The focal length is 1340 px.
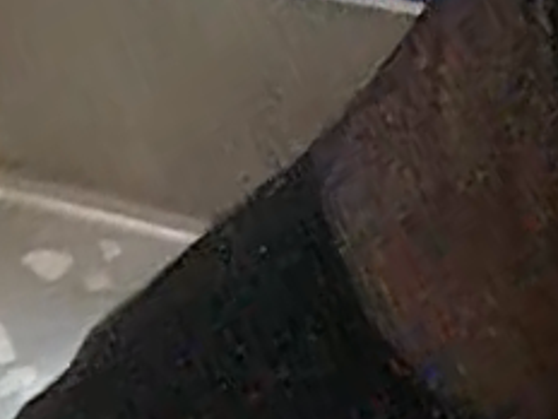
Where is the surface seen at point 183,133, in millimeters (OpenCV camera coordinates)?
(-90, -72, 1280)

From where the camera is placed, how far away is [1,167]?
1162 mm

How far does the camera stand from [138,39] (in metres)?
1.194

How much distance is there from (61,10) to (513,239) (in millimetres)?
422

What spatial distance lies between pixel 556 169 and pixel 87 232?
38.9 cm

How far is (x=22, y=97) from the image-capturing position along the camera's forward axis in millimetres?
1135

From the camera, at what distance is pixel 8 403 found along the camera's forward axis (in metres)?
1.029

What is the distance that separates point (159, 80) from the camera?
4.057ft

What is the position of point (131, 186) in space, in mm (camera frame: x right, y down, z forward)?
(-140, -21, 1270)

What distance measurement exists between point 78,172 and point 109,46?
4.93 inches

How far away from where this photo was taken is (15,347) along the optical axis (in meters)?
1.065

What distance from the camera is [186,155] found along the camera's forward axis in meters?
1.297

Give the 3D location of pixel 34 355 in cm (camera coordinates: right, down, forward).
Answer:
(-19.3, 11.6, 106.2)

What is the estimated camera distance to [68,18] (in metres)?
1.122

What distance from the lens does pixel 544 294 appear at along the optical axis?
3.886 feet
